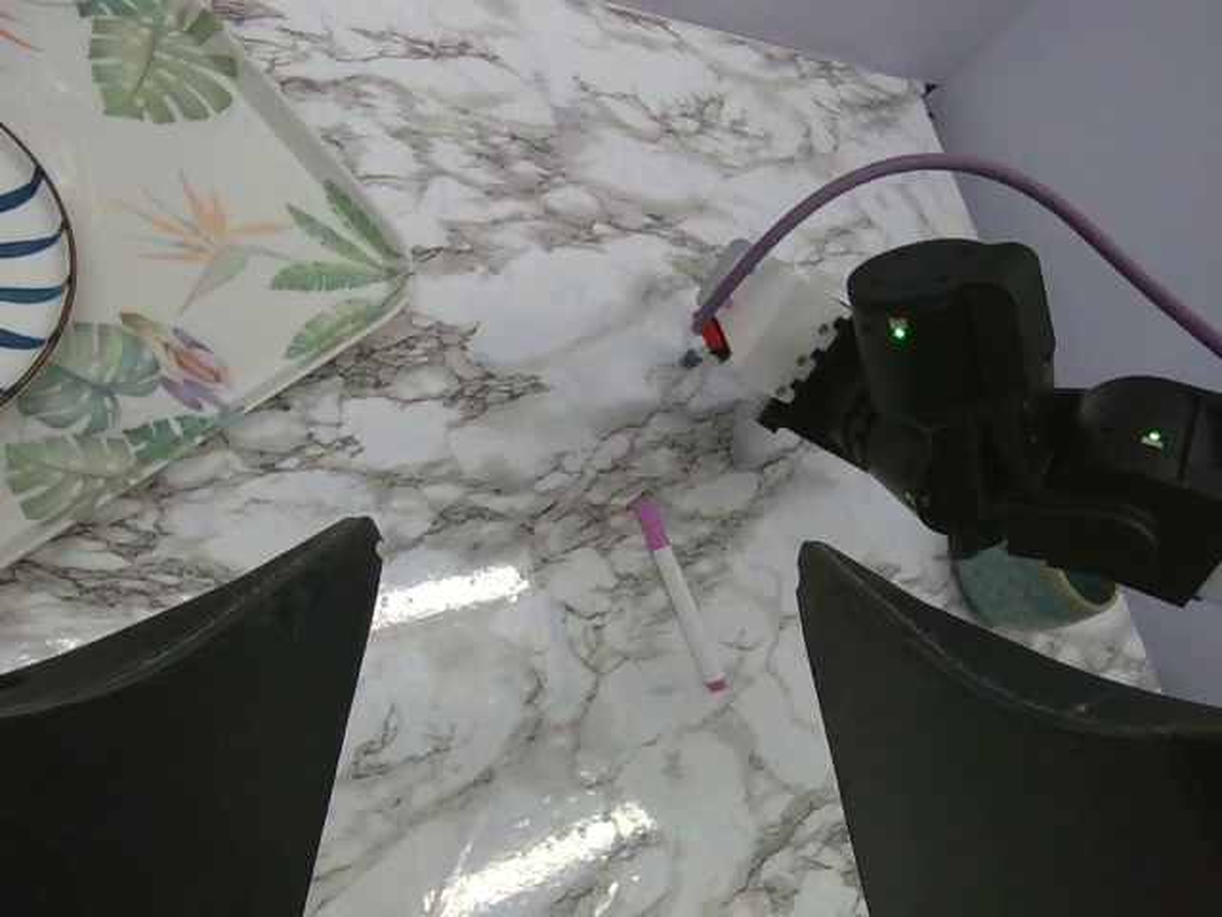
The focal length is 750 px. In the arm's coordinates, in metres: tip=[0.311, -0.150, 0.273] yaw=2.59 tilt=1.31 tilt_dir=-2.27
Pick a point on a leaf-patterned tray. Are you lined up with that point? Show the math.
Leaf-patterned tray: at (239, 258)
Spot straight below the gripper: (345, 690)
Offset right in the picture ≈ -0.085 m
Offset up in the picture ≈ 0.212 m
Picture right, in the arm's axes = (cos(yaw), sin(yaw)) = (cos(2.59), sin(2.59)) = (-0.852, 0.524)
Picture up, in the arm's axes = (-sin(yaw), cos(yaw)) = (-0.524, -0.852)
Move = offset right * picture right + offset up * picture up = -0.085 * (-0.852, 0.524) + 0.212 * (-0.524, -0.852) = (-0.039, -0.225) m
New position = tip + move = (0.311, -0.150) + (-0.039, -0.225) = (0.272, -0.375) m
Distance to move = sqrt((-0.039)^2 + (-0.225)^2) = 0.228 m
Lined up (within 0.02 m)? 0.228 >= 0.02, so no
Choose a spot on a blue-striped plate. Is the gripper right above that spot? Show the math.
Blue-striped plate: at (35, 234)
Spot straight below the gripper: (345, 690)
Offset right in the picture ≈ -0.164 m
Offset up in the picture ≈ 0.185 m
Picture right, in the arm's axes = (cos(yaw), sin(yaw)) = (cos(2.59), sin(2.59)) = (-0.852, 0.524)
Picture up, in the arm's axes = (-sin(yaw), cos(yaw)) = (-0.524, -0.852)
Move = offset right * picture right + offset up * picture up = -0.164 * (-0.852, 0.524) + 0.185 * (-0.524, -0.852) = (0.043, -0.244) m
New position = tip + move = (0.311, -0.150) + (0.043, -0.244) = (0.354, -0.394) m
Distance to move = sqrt(0.043^2 + (-0.244)^2) = 0.248 m
Lined up (within 0.02 m)? 0.248 >= 0.02, so no
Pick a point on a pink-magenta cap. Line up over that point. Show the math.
Pink-magenta cap: at (646, 514)
Spot straight below the gripper: (345, 690)
Offset right in the picture ≈ 0.165 m
Offset up in the picture ≈ 0.115 m
Picture right, in the arm's axes = (cos(yaw), sin(yaw)) = (cos(2.59), sin(2.59)) = (-0.852, 0.524)
Picture up, in the arm's axes = (-sin(yaw), cos(yaw)) = (-0.524, -0.852)
Move = offset right * picture right + offset up * picture up = 0.165 * (-0.852, 0.524) + 0.115 * (-0.524, -0.852) = (-0.201, -0.012) m
New position = tip + move = (0.311, -0.150) + (-0.201, -0.012) = (0.110, -0.162) m
Distance to move = sqrt((-0.201)^2 + (-0.012)^2) = 0.201 m
Lined up before moving (within 0.02 m)? 0.201 >= 0.02, so no
